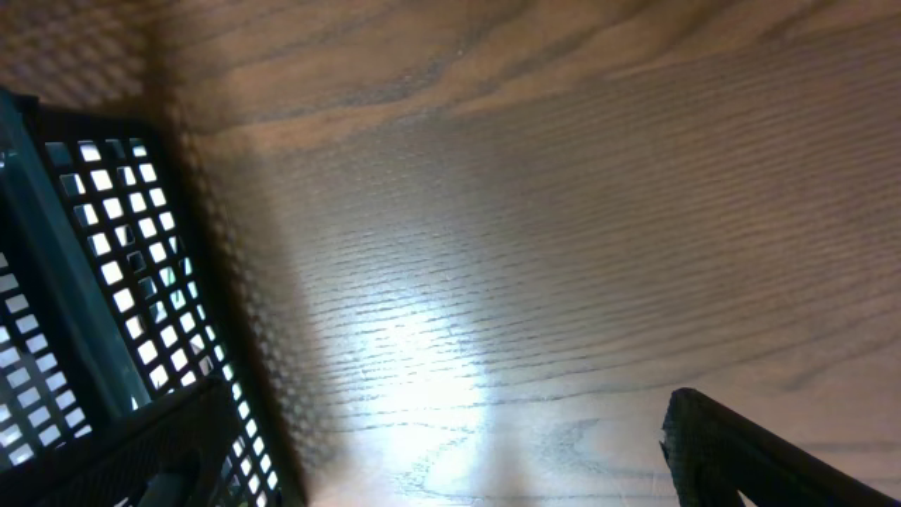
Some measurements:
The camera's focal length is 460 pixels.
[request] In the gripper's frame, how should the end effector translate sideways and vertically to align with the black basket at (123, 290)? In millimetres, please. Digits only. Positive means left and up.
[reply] (134, -22)
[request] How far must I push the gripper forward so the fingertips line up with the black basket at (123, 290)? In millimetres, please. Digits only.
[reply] 91
